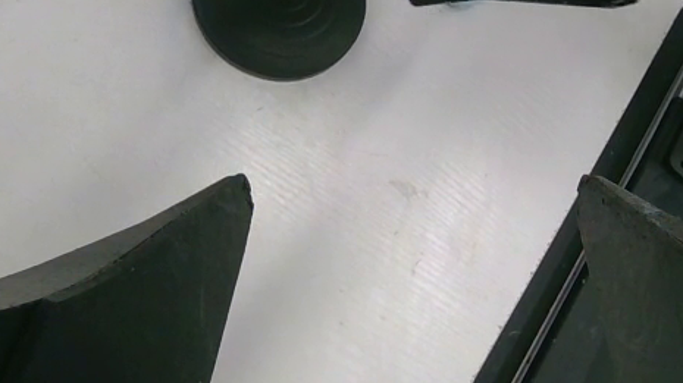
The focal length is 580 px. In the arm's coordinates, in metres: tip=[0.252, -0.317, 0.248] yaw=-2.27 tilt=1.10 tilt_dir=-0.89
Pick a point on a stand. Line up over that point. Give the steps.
Stand: at (281, 11)
Going straight down, the gripper lands at: (284, 211)
Gap right in the picture ≈ -0.011 m
Gap up in the picture ≈ 0.124 m
Picture right, in the arm's axes = (cos(yaw), sin(yaw)) = (cos(-2.27), sin(-2.27)) = (-0.644, -0.765)
Picture up, in the arm's axes = (-sin(yaw), cos(yaw)) = (0.765, -0.644)
Move = gap right · picture right + gap up · picture up = -0.011 · (-0.644, -0.765) + 0.124 · (0.765, -0.644) = (0.102, -0.071) m
Target = tip + move = (0.252, -0.317) + (0.102, -0.071) = (0.354, -0.388) m
Distance to move = √(0.102² + (-0.071)²) = 0.124 m
Already lined up (within 0.02 m)? 0.124 ≥ 0.02, so no
